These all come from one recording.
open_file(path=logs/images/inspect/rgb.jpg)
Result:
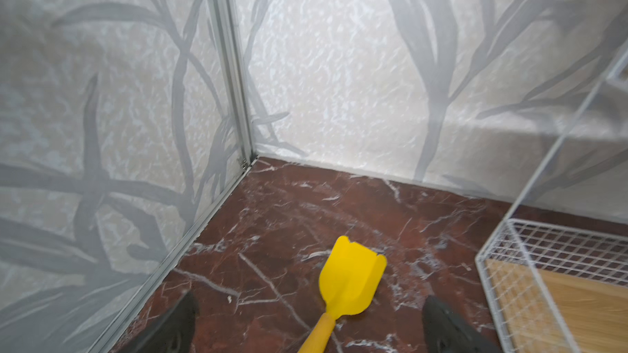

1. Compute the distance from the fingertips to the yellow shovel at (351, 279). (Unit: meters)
0.225 meters
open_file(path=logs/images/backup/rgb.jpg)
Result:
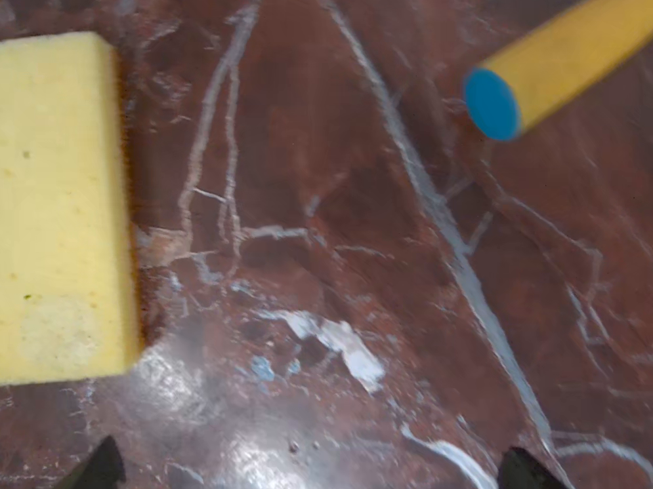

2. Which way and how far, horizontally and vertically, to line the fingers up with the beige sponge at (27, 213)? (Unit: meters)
Left by 0.098 meters, then up by 0.020 meters
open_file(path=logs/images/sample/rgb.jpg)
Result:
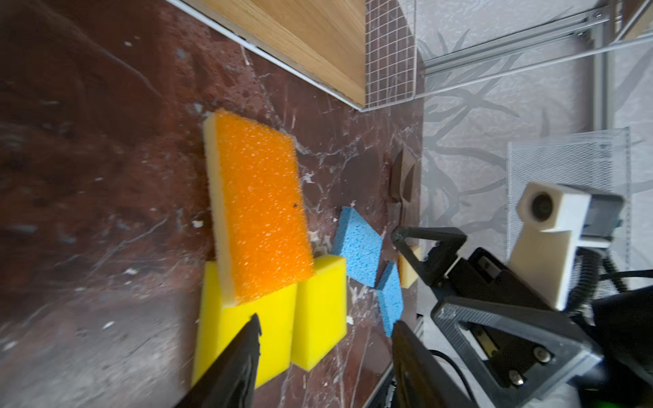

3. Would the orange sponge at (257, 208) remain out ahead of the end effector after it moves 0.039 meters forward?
Yes
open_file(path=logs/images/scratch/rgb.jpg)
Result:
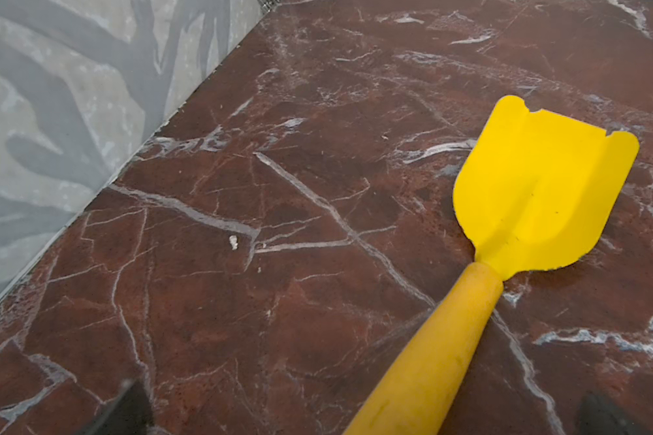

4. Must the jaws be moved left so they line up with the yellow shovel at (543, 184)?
No
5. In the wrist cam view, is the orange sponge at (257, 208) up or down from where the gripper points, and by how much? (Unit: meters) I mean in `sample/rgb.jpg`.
Up by 0.015 meters
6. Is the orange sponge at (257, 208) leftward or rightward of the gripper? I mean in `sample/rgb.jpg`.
Left
